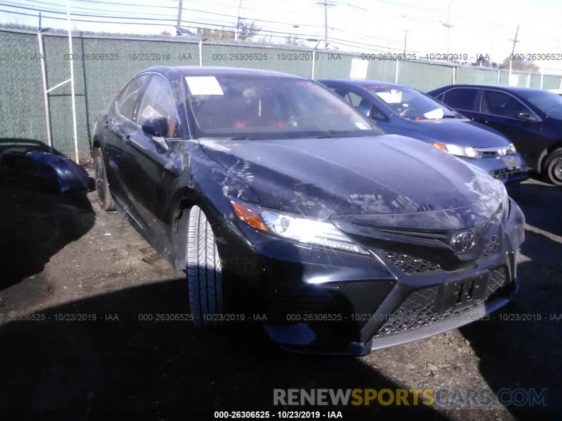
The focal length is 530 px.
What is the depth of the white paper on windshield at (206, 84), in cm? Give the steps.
Edge pixels: (185, 77), (223, 94)
Real span ≈ 30.7 cm
Apparent span = √((223 − 185)² + (94 − 77)²) = 42 px
Depth = focal length × real span ÷ apparent span = 530 × 30.7 ÷ 42 = 387.4 cm
